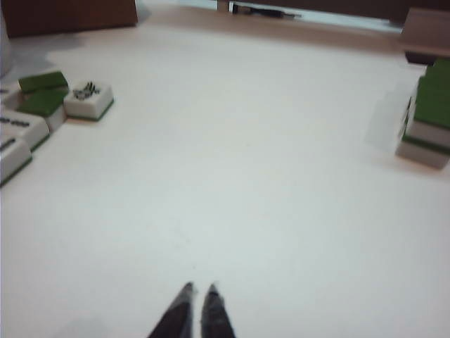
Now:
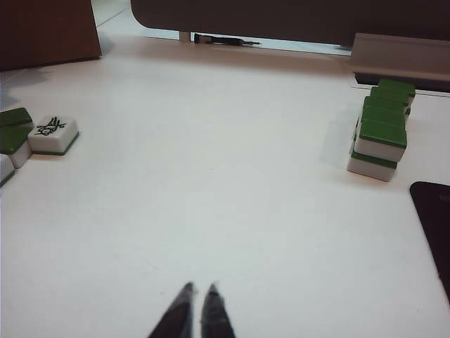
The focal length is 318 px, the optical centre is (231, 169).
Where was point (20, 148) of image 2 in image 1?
[56, 111]
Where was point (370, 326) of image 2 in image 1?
[416, 324]
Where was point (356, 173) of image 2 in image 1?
[406, 158]
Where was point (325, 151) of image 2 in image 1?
[371, 133]
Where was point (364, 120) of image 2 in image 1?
[419, 101]
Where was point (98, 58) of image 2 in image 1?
[134, 26]
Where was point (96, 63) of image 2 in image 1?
[132, 30]
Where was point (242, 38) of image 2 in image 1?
[283, 10]
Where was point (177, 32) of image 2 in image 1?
[215, 2]
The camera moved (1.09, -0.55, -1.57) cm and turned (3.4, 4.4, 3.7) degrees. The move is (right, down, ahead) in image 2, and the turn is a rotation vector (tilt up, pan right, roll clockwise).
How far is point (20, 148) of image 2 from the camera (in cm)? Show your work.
Same point in image 1: (56, 111)
Lens distortion: small
With the camera's turn undone = (56, 111) rotated by (-3.4, -4.4, -3.7) degrees = (21, 141)
Shift in y = 141 - 148 = -7 px, too small to triangulate
Estimated depth ≈ 31.1 cm
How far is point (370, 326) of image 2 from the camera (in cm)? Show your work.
Same point in image 1: (416, 324)
Lens distortion: small
With the camera's turn undone = (416, 324) rotated by (-3.4, -4.4, -3.7) degrees = (399, 329)
Shift in x = 399 - 370 = 29 px
Pixels from centre = 399 - 231 = 168 px
Depth = (focal length × move right - pixels from centre × move ahead) / shift = (318 × 1.09 - 168 × (-1.57)) / 29 = (346.62 - (-263.76)) / 29 = 610.38 / 29 = 21.0 cm
